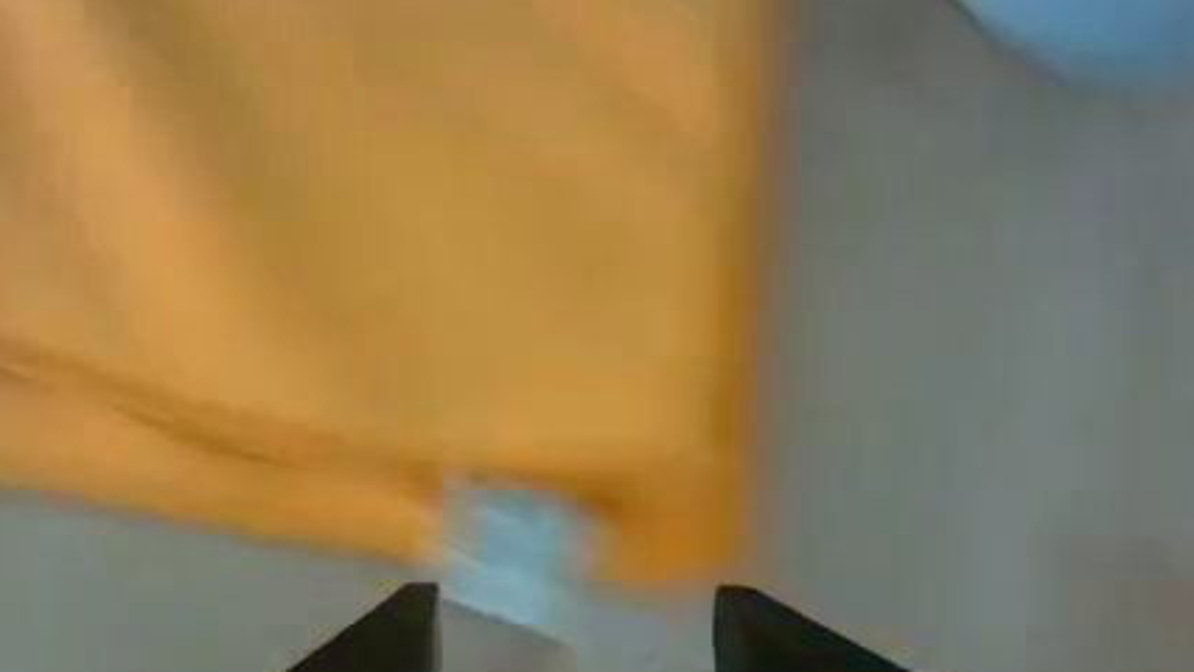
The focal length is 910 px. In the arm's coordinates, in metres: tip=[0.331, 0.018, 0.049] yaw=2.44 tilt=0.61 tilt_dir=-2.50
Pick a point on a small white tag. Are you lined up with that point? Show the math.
Small white tag: pixel (511, 547)
Going straight down, the gripper lands at: (516, 640)
Offset right in the picture: about -0.002 m
Offset up in the picture: about 0.016 m
Picture right, in the arm's axes = (cos(yaw), sin(yaw)) = (cos(2.44), sin(2.44)) = (-0.764, 0.645)
Picture up, in the arm's axes = (-sin(yaw), cos(yaw)) = (-0.645, -0.764)
Move = offset right * picture right + offset up * picture up = -0.002 * (-0.764, 0.645) + 0.016 * (-0.645, -0.764) = (-0.009, -0.014) m
Goal = tip + move = (0.331, 0.018) + (-0.009, -0.014) = (0.322, 0.004) m
Distance to move = sqrt((-0.009)^2 + (-0.014)^2) = 0.017 m
Lined up (within 0.02 m)? 0.017 < 0.02, so yes
